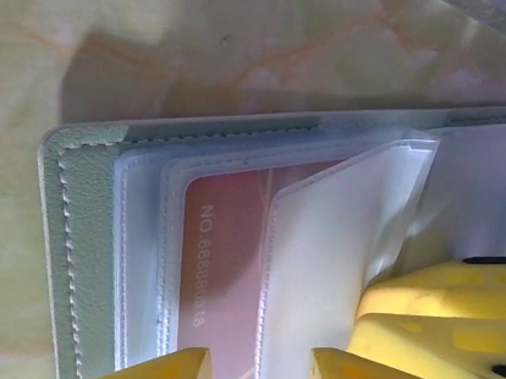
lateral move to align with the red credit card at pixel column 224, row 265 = 0.8 centimetres left
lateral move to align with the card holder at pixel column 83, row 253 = 3.5 centimetres left
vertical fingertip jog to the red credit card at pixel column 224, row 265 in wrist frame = 1.0 centimetres up
